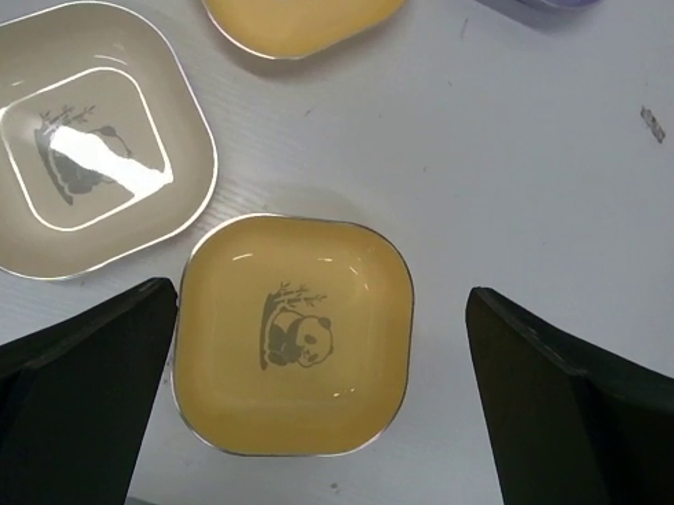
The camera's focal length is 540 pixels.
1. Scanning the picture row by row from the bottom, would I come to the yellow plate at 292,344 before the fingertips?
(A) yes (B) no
A
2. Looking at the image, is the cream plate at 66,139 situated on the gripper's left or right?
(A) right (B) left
B
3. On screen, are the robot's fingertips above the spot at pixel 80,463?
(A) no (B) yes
B
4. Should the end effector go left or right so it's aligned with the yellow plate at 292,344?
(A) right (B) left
B
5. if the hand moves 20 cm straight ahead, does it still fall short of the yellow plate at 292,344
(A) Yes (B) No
B
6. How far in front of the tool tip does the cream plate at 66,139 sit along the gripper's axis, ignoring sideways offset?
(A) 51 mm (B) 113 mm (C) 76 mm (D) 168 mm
D
